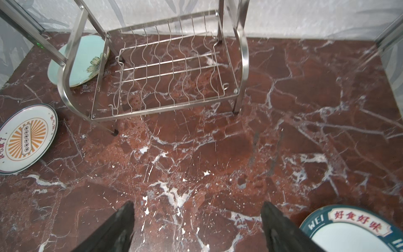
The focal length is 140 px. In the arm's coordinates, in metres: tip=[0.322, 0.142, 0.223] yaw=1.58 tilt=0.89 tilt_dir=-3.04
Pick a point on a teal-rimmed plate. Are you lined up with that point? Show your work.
Teal-rimmed plate: at (349, 231)
Where the gripper would land, going straight down: (207, 199)
Error right in the image ≈ 0.240 m
Error up in the image ≈ -0.048 m
Image right, in the arm's axes = (cos(yaw), sin(yaw)) = (cos(1.58), sin(1.58)) = (-0.009, 1.000)
Image up, in the arm's axes = (-sin(yaw), cos(yaw)) = (-1.000, -0.009)
Move = error right · image right + error up · image up = 0.240 · (-0.009, 1.000) + (-0.048) · (-1.000, -0.009) = (0.046, 0.240) m
Target = tip + move = (0.322, 0.142) + (0.046, 0.240) = (0.368, 0.382) m
Distance to move = √(0.046² + 0.240²) = 0.244 m
Lined up (within 0.02 m)? 0.244 ≥ 0.02, so no
